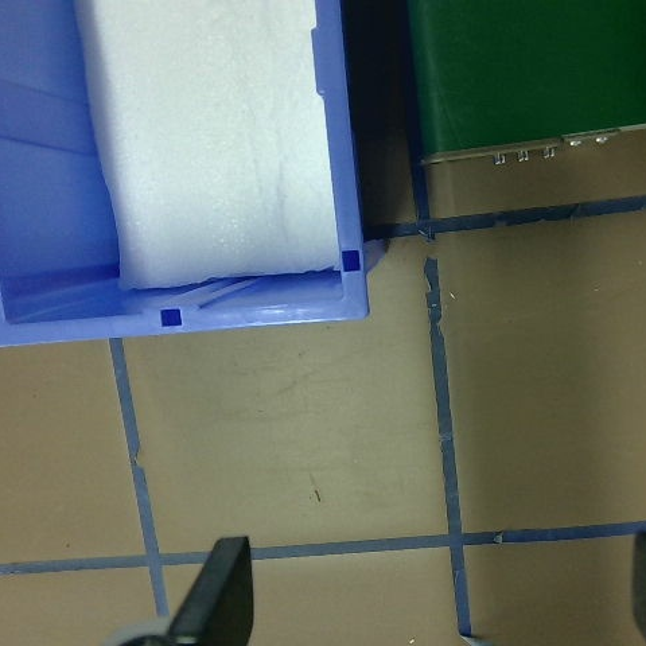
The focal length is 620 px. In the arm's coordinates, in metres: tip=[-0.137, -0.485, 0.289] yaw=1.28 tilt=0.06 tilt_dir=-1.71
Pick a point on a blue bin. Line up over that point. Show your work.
Blue bin: pixel (39, 211)
Going straight down, the gripper lands at: (431, 354)
Error right in the image ≈ -0.223 m
Error up in the image ≈ 0.102 m
Image right, in the arm's axes = (cos(yaw), sin(yaw)) = (cos(1.28), sin(1.28)) = (0.287, 0.958)
Image up, in the arm's axes = (-sin(yaw), cos(yaw)) = (-0.958, 0.287)
Move = error right × image right + error up × image up = -0.223 × (0.287, 0.958) + 0.102 × (-0.958, 0.287) = (-0.162, -0.184) m
Goal = tip + move = (-0.137, -0.485) + (-0.162, -0.184) = (-0.299, -0.669) m
Length of the move = √((-0.162)² + (-0.184)²) = 0.245 m
Lined up already (within 0.02 m)? 0.245 ≥ 0.02, so no
